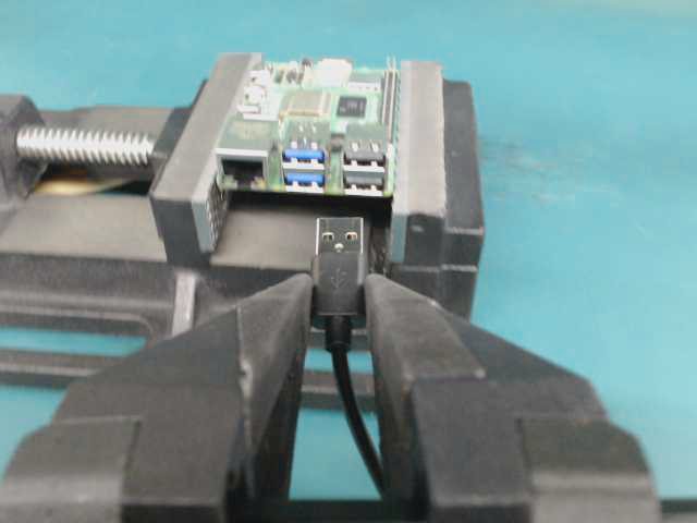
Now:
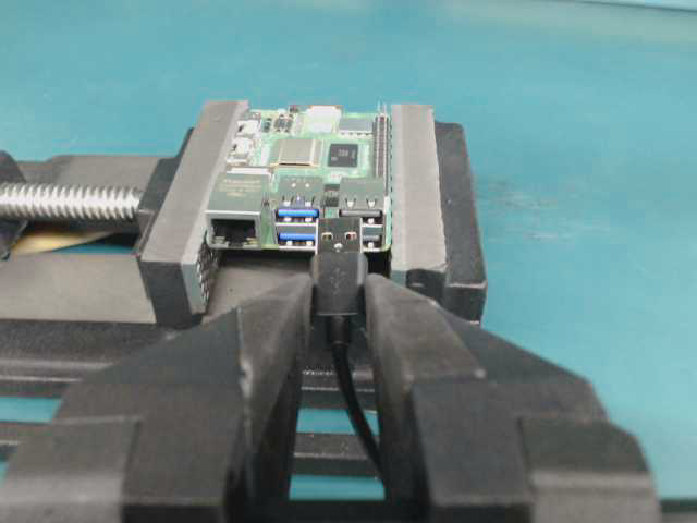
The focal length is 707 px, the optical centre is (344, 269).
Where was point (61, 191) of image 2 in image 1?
[79, 135]
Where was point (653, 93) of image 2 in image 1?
[665, 63]
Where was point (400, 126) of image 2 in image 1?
[408, 82]
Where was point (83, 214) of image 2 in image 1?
[99, 157]
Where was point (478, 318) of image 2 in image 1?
[476, 263]
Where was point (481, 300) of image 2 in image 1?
[479, 246]
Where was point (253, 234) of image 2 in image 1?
[261, 175]
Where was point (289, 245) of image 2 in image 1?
[295, 186]
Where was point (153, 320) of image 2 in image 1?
[163, 258]
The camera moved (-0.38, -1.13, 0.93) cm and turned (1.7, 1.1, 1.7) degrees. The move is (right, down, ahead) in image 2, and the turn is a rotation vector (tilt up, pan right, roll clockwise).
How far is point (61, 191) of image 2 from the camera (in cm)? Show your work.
Match in image 1: (79, 135)
Lens distortion: small
Corrected for the turn = (79, 135) rotated by (-1.7, -1.1, -1.7) degrees = (61, 164)
Disparity in y = 164 - 191 = -27 px
Pixels from centre = 164 - 269 = -105 px
Depth = (focal length · move down - pixels from centre · move ahead) / disparity = (707 · (-1.13) - (-105) · 0.93) / (-27) = (-798.91 - (-97.65)) / (-27) = -701.26 / (-27) = 26.0 cm
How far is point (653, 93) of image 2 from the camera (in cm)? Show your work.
Match in image 1: (665, 63)
Lens distortion: small
Corrected for the turn = (665, 63) rotated by (-1.7, -1.1, -1.7) degrees = (640, 78)
Disparity in y = 78 - 93 = -15 px
Pixels from centre = 78 - 269 = -191 px
Depth = (focal length · move down - pixels from centre · move ahead) / disparity = (707 · (-1.13) - (-191) · 0.93) / (-15) = (-798.91 - (-177.63)) / (-15) = -621.28 / (-15) = 41.4 cm
